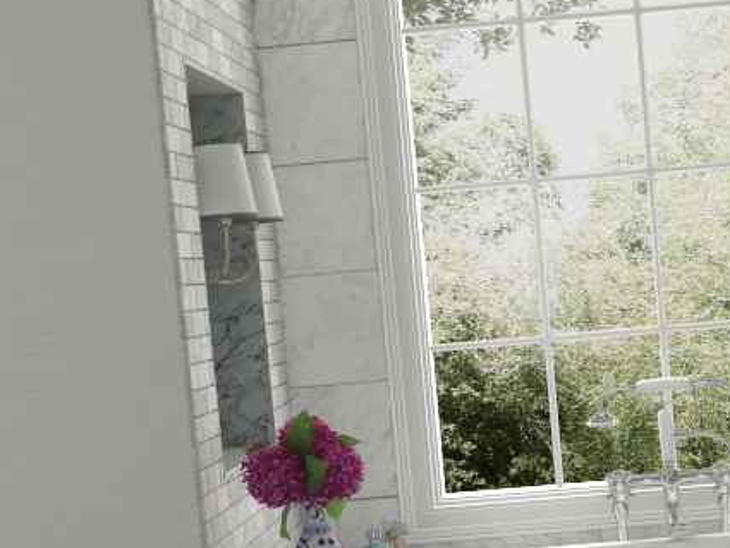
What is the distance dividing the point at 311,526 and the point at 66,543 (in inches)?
24.5

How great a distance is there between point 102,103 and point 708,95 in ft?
21.9

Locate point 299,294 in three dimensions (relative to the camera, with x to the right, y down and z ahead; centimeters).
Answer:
(-21, 7, 507)

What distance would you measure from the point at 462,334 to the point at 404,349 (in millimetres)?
5110

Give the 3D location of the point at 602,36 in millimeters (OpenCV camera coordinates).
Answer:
(1552, -1554, 9964)

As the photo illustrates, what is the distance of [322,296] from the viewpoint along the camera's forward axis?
506 cm

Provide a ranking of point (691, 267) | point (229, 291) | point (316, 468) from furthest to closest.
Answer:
point (691, 267) → point (229, 291) → point (316, 468)

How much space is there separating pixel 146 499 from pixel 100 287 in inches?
21.3

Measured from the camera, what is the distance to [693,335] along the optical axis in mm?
9884

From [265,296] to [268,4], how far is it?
0.97 m

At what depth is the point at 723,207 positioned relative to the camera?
9.85 m

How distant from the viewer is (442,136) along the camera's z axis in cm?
1012

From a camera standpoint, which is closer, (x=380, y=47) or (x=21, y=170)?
(x=21, y=170)

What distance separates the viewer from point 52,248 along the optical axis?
155 inches

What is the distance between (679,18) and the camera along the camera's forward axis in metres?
9.89

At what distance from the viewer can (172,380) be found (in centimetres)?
389

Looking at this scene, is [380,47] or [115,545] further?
[380,47]

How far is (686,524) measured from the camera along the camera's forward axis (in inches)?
177

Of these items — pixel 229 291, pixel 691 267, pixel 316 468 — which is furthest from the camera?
pixel 691 267

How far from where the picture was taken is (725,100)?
9852 millimetres

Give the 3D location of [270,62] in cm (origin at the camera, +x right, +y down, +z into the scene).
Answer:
(-30, -68, 508)

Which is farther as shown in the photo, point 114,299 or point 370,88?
point 370,88

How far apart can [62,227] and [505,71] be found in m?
6.47
